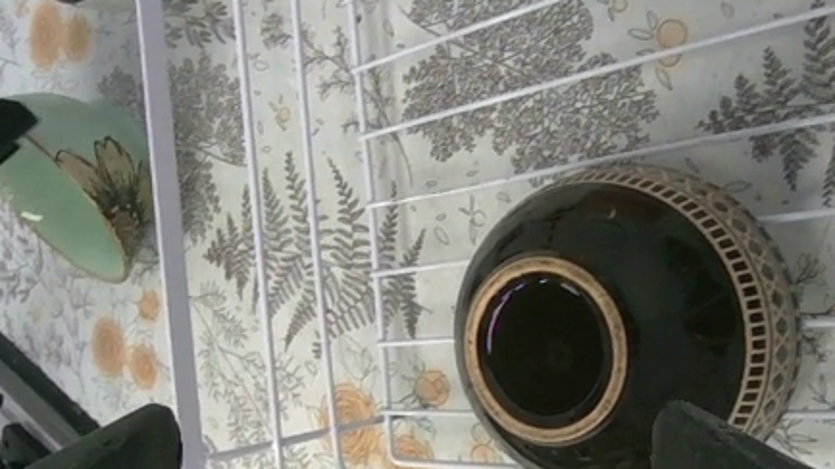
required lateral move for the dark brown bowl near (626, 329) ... right
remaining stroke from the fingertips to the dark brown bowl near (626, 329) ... 2 inches
